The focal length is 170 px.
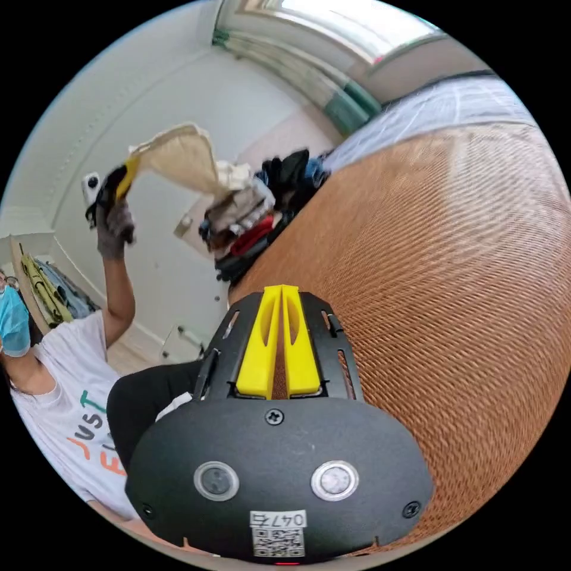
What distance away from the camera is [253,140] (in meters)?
1.113
